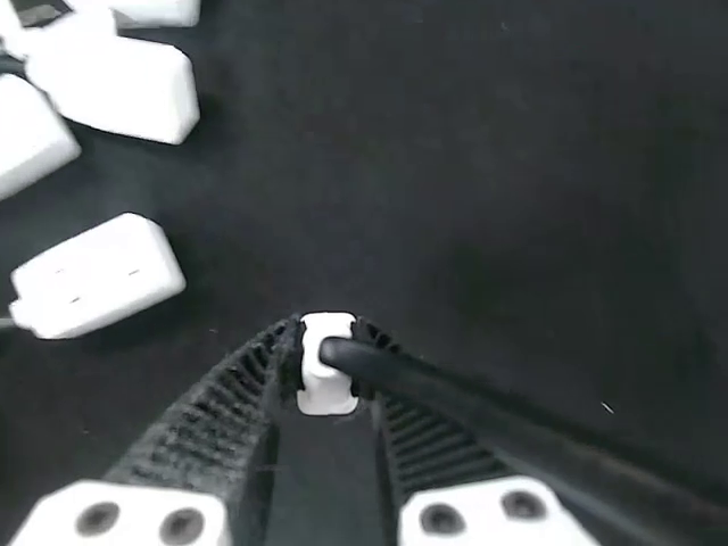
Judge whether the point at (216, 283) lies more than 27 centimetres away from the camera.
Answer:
nope
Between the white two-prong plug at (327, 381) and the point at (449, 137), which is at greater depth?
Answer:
the point at (449, 137)
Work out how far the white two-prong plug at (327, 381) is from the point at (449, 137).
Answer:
approximately 12.6 centimetres
